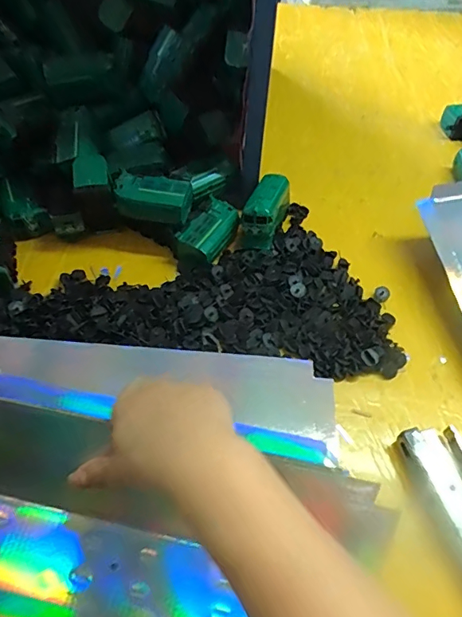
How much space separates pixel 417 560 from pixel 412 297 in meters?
0.29

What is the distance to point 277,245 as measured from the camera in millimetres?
590

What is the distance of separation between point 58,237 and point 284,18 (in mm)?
722

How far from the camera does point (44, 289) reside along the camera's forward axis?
0.56 meters

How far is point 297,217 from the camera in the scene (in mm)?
642

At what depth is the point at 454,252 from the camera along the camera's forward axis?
55.8 centimetres

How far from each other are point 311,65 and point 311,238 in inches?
19.65

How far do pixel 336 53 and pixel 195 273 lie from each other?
2.223 ft

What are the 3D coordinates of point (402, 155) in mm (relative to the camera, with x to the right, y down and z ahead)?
(278, -247, 759)

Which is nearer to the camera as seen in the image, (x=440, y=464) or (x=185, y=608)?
(x=185, y=608)

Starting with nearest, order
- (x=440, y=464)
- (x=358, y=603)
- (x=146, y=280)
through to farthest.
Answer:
(x=358, y=603), (x=440, y=464), (x=146, y=280)

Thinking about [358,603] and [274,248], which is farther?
[274,248]

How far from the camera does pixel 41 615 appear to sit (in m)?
0.34

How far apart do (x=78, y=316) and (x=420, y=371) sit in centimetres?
37.6

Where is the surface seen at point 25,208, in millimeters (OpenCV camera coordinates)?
(-262, -128, 598)

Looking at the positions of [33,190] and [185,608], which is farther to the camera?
[33,190]

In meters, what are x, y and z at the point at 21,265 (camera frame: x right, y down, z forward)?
(-0.261, -0.054, 0.581)

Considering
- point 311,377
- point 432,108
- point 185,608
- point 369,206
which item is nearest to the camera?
point 185,608

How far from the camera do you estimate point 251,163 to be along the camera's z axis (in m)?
0.59

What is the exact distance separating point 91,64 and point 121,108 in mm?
64

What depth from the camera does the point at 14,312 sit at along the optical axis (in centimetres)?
50.9

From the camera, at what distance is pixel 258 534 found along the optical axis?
0.23 m

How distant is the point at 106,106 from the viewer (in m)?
0.64
